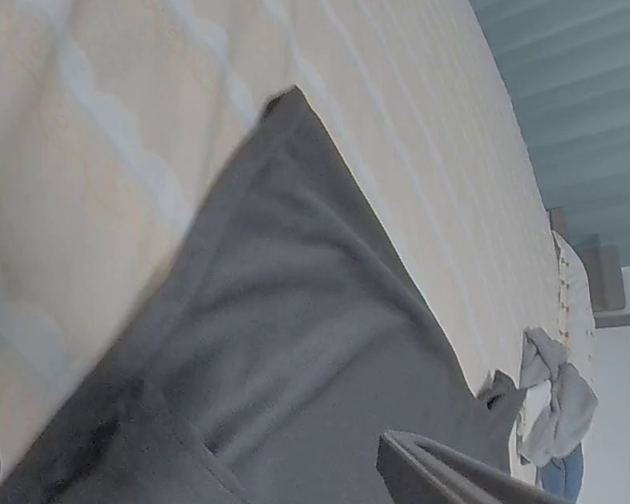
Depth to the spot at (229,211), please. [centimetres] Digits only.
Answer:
17.7
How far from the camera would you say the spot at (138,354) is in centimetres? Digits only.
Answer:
13.3
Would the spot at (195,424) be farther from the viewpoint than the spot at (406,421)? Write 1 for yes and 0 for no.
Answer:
0
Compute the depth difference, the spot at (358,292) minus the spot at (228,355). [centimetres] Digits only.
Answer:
8.6
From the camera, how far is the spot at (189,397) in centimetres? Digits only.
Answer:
14.9
